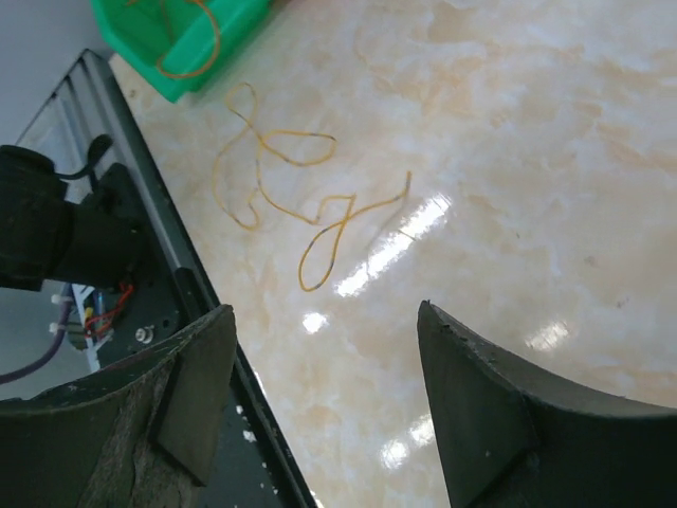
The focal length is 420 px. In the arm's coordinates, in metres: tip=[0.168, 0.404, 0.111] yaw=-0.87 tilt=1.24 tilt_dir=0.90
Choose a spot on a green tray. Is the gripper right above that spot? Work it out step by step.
Green tray: at (134, 29)
Spot straight below the gripper: (414, 341)
Error right in the image ~ -0.213 m
Error up in the image ~ 0.269 m
Image right, in the arm's axes = (cos(yaw), sin(yaw)) = (cos(-0.87), sin(-0.87)) = (0.645, -0.764)
Image up, in the arm's axes = (-sin(yaw), cos(yaw)) = (0.764, 0.645)
Move = error right * image right + error up * image up = -0.213 * (0.645, -0.764) + 0.269 * (0.764, 0.645) = (0.068, 0.336) m
New position = tip + move = (0.168, 0.404) + (0.068, 0.336) = (0.236, 0.740) m
Length of the move = sqrt(0.068**2 + 0.336**2) = 0.343 m
Lined up (within 0.02 m)? 0.343 >= 0.02, so no
